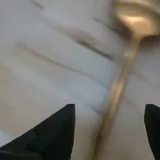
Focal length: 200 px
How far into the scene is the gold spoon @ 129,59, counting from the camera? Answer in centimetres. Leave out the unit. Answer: 13.4
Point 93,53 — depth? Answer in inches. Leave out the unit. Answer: 5.4
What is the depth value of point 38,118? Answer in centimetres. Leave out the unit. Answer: 12.9
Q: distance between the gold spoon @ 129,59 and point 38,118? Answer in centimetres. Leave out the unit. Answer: 7.3
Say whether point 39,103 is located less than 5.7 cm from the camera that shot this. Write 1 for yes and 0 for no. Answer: 0
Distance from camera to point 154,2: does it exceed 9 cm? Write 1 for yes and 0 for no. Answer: 1
